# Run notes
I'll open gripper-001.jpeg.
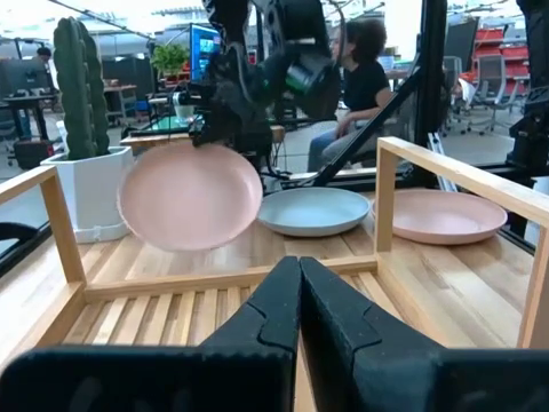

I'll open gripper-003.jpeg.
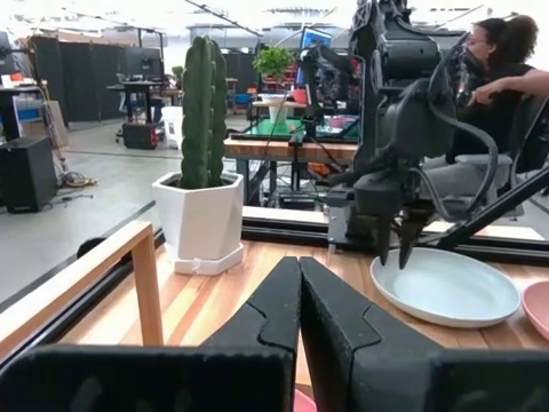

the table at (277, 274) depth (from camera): 9.1 centimeters.
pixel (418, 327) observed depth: 46.9 centimeters.
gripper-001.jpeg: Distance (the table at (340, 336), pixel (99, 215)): 61.4 centimeters.
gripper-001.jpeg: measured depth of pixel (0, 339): 38.7 centimeters.
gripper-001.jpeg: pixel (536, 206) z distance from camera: 20.7 centimeters.
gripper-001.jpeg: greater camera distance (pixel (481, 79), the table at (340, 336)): Pixel (481, 79).
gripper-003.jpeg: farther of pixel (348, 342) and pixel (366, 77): Pixel (366, 77).
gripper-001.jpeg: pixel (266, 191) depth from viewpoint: 75.6 centimeters.
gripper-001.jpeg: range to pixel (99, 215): 60.2 centimeters.
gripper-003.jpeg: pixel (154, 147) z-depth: 493.6 centimeters.
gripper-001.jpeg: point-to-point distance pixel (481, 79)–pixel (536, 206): 497.4 centimeters.
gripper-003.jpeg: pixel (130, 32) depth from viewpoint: 452.5 centimeters.
